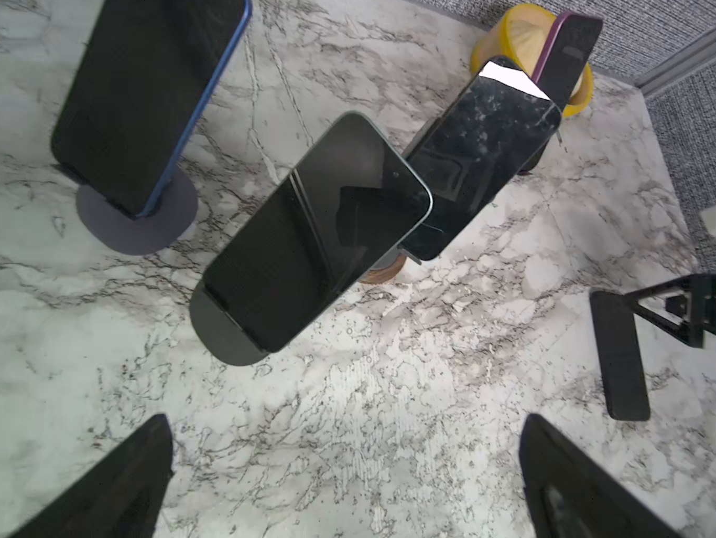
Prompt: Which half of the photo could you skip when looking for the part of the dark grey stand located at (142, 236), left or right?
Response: Right.

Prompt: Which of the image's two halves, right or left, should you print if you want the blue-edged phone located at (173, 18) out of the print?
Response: Right.

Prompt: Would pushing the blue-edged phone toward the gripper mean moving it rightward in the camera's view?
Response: Yes.

